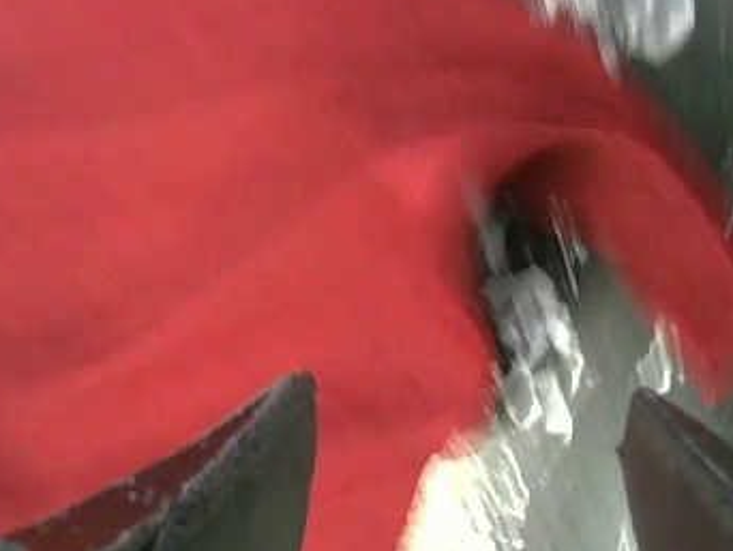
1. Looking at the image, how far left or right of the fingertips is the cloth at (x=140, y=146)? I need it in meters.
0.129 meters left.
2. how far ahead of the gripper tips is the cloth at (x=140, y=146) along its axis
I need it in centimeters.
18.0 centimeters.
